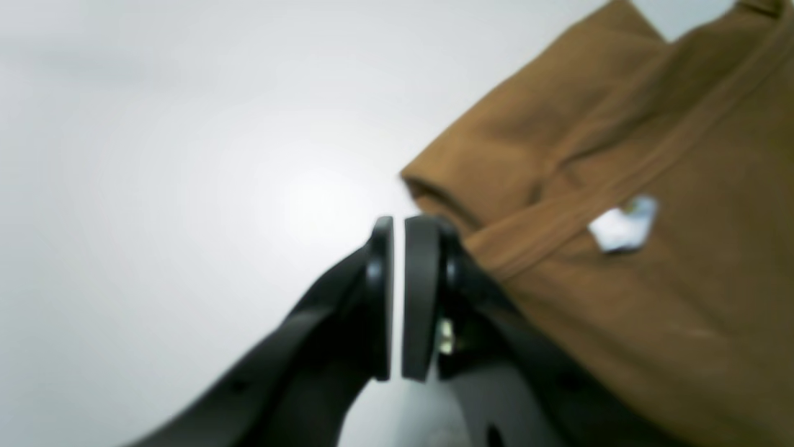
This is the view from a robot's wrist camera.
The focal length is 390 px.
Input: teleop here, will the small white tag located at column 621, row 228 fit between the pads at 0.8 cm open? Yes or no?
Output: No
